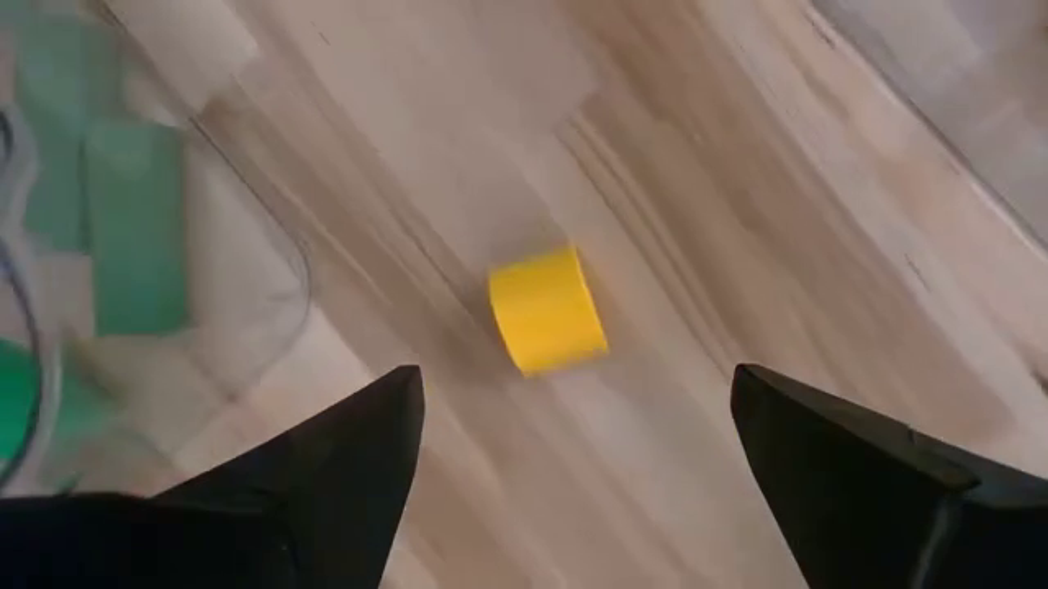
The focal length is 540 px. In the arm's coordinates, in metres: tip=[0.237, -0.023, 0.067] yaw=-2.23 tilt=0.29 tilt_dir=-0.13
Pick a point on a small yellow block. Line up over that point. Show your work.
Small yellow block: pixel (549, 311)
Where the gripper would land: (597, 335)
Error right in the image ~ -0.015 m
Error up in the image ~ 0.008 m
Image right, in the arm's axes = (cos(yaw), sin(yaw)) = (cos(-2.23), sin(-2.23)) = (-0.612, -0.790)
Image up, in the arm's axes = (-sin(yaw), cos(yaw)) = (0.790, -0.612)
Move = error right * image right + error up * image up = -0.015 * (-0.612, -0.790) + 0.008 * (0.790, -0.612) = (0.015, 0.007) m
Goal = tip + move = (0.237, -0.023) + (0.015, 0.007) = (0.252, -0.016) m
Length of the move = sqrt(0.015**2 + 0.007**2) = 0.017 m
Already lined up (within 0.02 m)? 0.017 < 0.02, so yes
